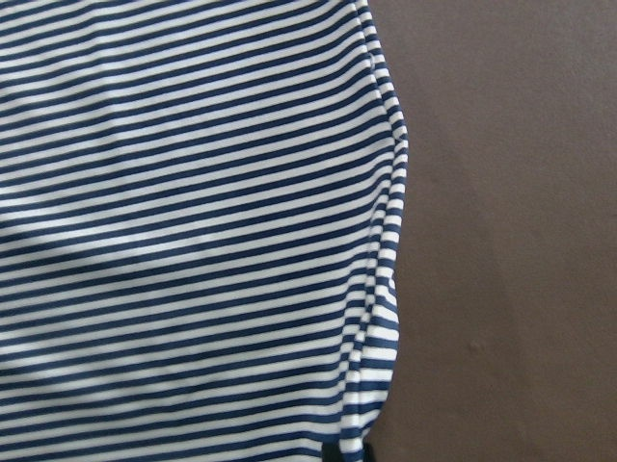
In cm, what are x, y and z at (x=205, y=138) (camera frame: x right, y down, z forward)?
(-4.5, -4.0, 19.5)

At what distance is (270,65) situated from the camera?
7.72 inches

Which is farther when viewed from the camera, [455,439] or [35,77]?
[35,77]

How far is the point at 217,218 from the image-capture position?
19.1 cm

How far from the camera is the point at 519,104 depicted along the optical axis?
0.184 metres

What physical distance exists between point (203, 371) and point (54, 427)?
6.8 centimetres

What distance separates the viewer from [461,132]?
18.5 cm

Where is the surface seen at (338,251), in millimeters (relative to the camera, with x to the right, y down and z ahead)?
(12, 9, 183)

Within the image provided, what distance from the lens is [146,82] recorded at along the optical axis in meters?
0.200

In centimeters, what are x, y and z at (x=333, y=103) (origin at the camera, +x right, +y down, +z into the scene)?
(1.0, -5.4, 19.1)

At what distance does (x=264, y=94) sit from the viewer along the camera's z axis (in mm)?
195

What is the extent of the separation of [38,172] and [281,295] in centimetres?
12.4

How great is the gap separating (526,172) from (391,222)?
0.060 metres

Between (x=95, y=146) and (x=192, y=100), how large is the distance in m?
0.048

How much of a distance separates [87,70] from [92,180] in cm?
5.1

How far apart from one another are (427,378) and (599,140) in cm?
11.9

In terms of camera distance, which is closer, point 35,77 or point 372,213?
point 372,213

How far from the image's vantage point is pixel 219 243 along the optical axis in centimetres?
18.9

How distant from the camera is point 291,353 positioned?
17.8cm

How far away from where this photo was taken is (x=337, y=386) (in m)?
0.172
